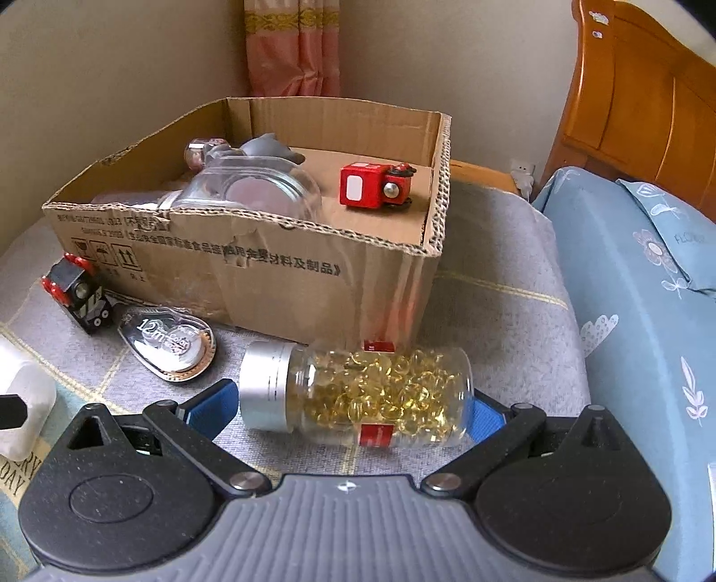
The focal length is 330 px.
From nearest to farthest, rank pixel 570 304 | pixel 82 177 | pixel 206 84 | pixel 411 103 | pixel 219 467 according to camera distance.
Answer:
pixel 219 467, pixel 82 177, pixel 570 304, pixel 206 84, pixel 411 103

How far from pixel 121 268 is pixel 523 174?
46.82 inches

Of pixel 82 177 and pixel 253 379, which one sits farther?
pixel 82 177

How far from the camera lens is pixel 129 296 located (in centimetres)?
19.1

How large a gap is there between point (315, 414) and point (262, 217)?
0.252ft

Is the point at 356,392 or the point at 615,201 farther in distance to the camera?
the point at 615,201

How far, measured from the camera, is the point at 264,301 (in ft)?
0.51

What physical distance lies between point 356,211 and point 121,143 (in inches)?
19.64

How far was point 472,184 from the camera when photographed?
326mm

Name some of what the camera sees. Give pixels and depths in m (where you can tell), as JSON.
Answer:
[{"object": "glass jar", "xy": [255, 193]}, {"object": "red toy block", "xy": [371, 186], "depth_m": 0.220}, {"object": "open cardboard box", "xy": [313, 269], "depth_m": 0.132}]

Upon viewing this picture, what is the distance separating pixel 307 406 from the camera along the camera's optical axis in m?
0.12

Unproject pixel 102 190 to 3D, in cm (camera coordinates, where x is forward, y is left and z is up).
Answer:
(19.7, 19.4, 9.2)

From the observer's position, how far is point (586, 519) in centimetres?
3.7

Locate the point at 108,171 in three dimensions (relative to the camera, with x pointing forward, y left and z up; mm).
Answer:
(197, 191, 108)

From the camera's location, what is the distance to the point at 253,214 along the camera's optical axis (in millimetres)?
122

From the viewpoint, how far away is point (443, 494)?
0.178ft

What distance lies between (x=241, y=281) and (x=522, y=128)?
44.40 inches

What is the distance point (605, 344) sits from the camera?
17.90 inches
